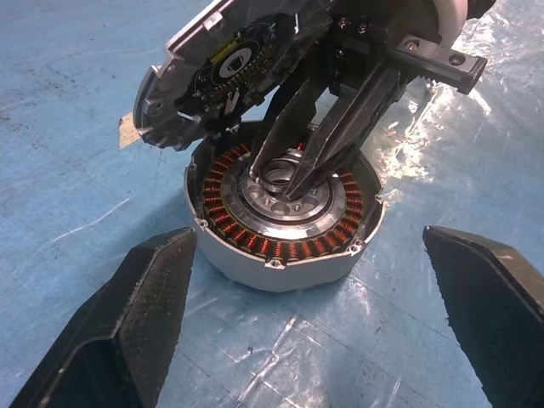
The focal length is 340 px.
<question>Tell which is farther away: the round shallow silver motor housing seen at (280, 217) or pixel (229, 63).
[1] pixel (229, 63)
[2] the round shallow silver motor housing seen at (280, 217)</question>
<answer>2</answer>
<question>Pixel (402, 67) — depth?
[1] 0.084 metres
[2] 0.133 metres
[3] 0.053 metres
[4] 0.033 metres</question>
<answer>2</answer>
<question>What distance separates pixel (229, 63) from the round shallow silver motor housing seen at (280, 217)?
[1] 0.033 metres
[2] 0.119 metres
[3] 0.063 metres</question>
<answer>3</answer>
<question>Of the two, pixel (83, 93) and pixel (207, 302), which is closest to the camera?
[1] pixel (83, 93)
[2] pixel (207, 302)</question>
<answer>2</answer>
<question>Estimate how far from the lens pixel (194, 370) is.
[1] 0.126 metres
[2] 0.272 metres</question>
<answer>1</answer>
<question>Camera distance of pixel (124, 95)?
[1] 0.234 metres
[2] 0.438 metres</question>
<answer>1</answer>
